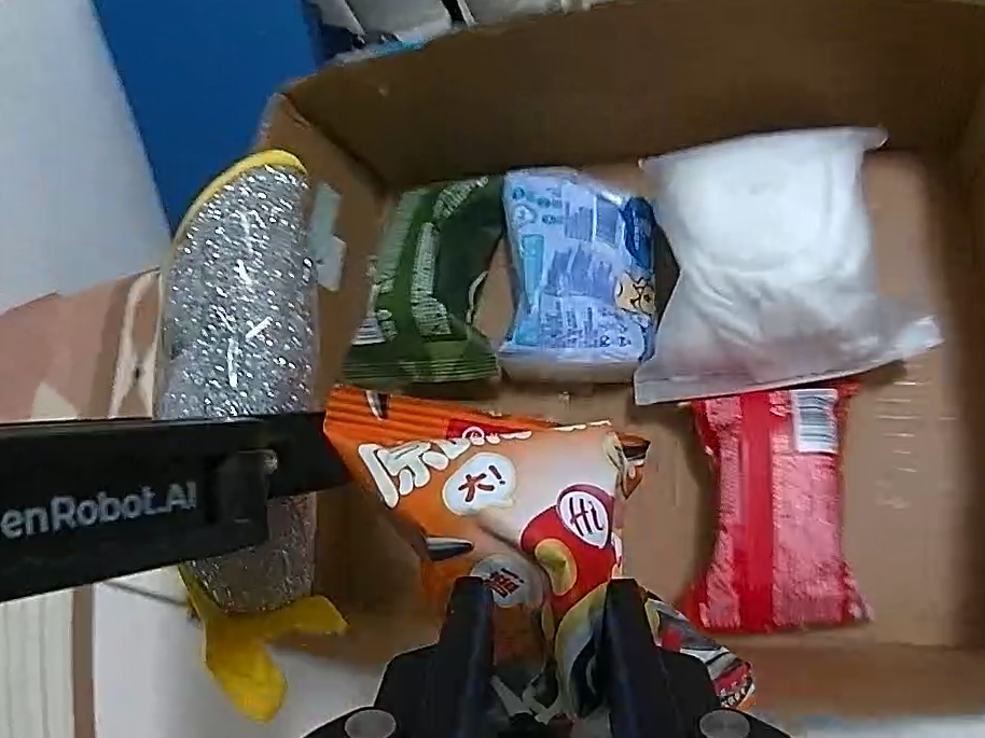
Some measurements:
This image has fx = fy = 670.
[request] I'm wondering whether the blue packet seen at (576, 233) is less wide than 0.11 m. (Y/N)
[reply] Y.
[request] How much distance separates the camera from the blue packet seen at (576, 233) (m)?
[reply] 0.282 m.
